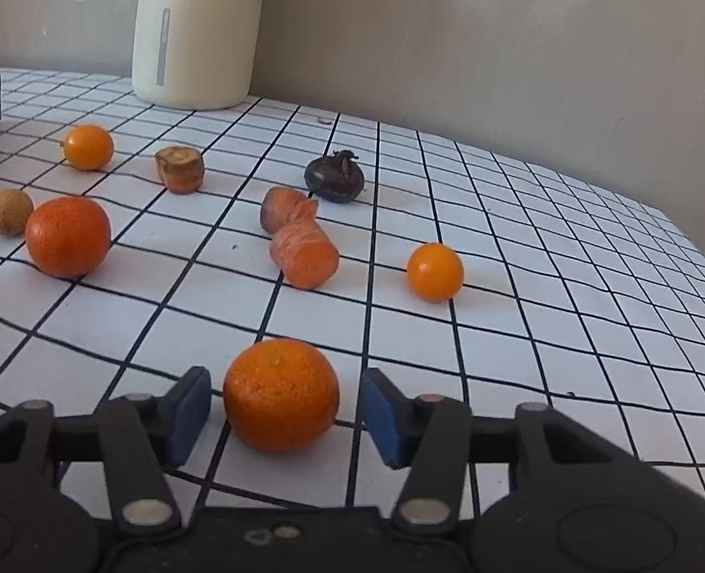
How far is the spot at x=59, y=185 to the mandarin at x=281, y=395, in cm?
24.3cm

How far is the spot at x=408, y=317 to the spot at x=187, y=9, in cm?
36.4cm

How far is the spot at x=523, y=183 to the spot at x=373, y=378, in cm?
43.3cm

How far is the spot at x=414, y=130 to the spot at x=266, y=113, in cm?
19.5cm

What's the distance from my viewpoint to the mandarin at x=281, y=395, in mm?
144mm

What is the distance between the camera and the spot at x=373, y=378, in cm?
12.4cm

